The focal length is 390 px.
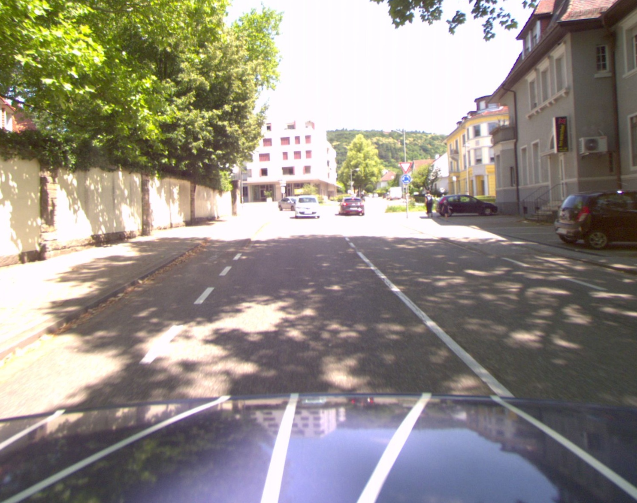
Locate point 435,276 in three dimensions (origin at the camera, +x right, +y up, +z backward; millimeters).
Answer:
(2312, -468, -8221)

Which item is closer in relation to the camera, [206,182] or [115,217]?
[115,217]

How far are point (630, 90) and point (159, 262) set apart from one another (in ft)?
60.2

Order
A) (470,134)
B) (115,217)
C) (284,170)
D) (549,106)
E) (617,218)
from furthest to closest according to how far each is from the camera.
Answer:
1. (284,170)
2. (470,134)
3. (549,106)
4. (115,217)
5. (617,218)

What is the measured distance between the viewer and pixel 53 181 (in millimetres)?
9301

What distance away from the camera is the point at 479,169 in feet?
165

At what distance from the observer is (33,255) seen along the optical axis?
884 cm

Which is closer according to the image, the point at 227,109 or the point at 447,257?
the point at 447,257

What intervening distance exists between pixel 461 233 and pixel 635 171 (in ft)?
22.5

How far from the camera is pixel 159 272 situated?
834cm

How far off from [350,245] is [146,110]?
7.63 metres

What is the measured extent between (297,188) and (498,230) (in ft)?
190

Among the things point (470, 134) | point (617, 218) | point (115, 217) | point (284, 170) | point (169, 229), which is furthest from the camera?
point (284, 170)

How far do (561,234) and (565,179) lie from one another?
836cm

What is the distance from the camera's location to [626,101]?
15.6 meters

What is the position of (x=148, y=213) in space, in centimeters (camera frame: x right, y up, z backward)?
(-670, 149, -1476)

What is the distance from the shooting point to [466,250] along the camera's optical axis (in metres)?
11.9

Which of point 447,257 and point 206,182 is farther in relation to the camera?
point 206,182

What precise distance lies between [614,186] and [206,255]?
54.5 feet

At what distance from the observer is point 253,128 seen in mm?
17890

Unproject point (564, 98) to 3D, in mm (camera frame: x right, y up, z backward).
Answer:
(10921, 6881, -17445)

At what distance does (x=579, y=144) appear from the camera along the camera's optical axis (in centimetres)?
1675

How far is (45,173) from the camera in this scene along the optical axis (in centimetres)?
898
